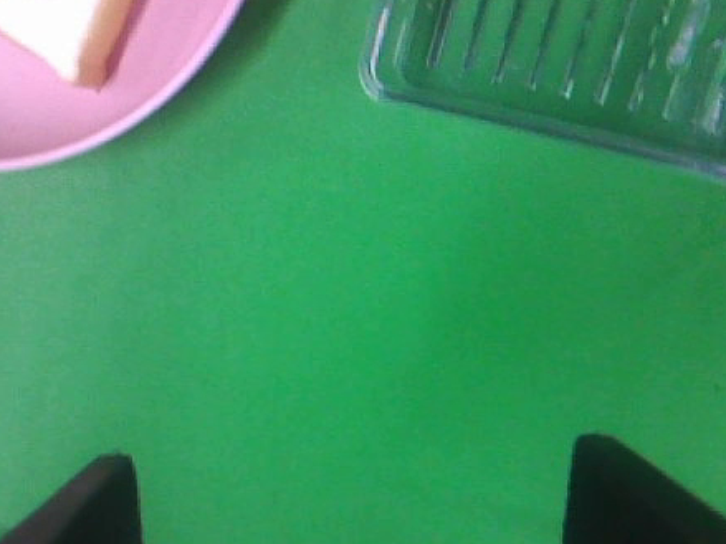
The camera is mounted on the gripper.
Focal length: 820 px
Q: need distance pixel (240, 331) to pixel (491, 57)
Give it in metres. A rough figure will do. Return JSON.
A: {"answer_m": 0.13}
Q: Pixel (181, 422) — depth in metres? A rough figure will do. Return JSON.
A: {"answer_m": 0.31}
Q: Depth to pixel (141, 194), please. Give it in metres. A rough figure will do. Return JSON.
A: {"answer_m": 0.29}
Q: Is the gap between the camera and pixel (240, 331) smaller than 0.1 metres? Return JSON.
A: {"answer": false}
Q: Work out how far pixel (277, 164) is from the camera's viewpoint. Give it in metres. A rough figure will do. Return JSON.
A: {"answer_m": 0.28}
Q: How far apart, point to point, are pixel (277, 164) and pixel (662, 374) in metres? A rough figure will do. Return JSON.
A: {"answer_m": 0.15}
